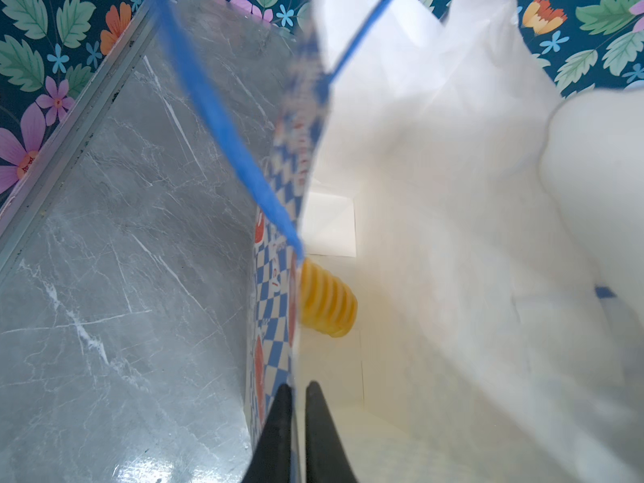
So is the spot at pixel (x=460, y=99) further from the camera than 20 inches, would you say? No
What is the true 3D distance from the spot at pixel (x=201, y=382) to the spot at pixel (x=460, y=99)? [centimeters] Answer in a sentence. distance from the spot at pixel (x=201, y=382) to the spot at pixel (x=460, y=99) is roughly 34.7 centimeters
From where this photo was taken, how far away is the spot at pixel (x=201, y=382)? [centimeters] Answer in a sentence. Seen from the camera, the spot at pixel (x=201, y=382) lies at a depth of 29.6 centimeters.
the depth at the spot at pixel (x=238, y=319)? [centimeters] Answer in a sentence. The spot at pixel (x=238, y=319) is at a depth of 32.8 centimeters.
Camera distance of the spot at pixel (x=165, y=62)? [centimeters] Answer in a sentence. Seen from the camera, the spot at pixel (x=165, y=62) lies at a depth of 39.4 centimeters.
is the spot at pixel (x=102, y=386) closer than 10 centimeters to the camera No
